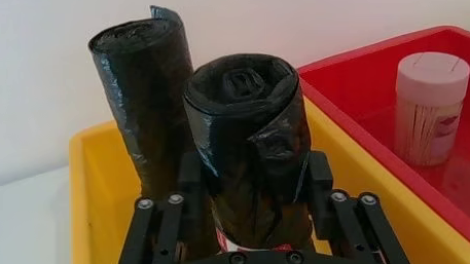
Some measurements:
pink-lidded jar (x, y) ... (432,108)
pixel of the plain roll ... (142,103)
